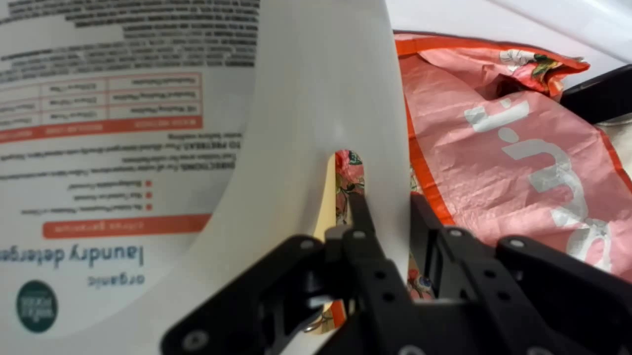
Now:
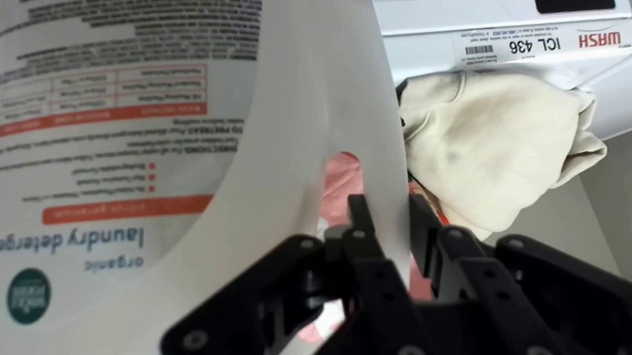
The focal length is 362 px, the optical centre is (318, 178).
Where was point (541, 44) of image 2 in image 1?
out of view
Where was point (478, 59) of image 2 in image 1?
out of view
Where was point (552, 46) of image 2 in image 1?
out of view
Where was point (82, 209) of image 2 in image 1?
moved
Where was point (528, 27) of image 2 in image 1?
out of view
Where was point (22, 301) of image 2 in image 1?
moved
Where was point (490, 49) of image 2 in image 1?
out of view
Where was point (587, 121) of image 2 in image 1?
out of view
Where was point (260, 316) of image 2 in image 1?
on the gripper
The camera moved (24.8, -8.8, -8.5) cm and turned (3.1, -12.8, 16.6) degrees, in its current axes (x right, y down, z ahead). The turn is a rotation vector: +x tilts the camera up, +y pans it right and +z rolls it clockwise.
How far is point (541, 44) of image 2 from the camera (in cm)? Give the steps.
Same point in image 1: out of view, so can't triangulate
Depth ~ 35.8 cm
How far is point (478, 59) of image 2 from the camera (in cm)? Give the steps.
Same point in image 1: out of view, so can't triangulate
Depth ~ 33.7 cm
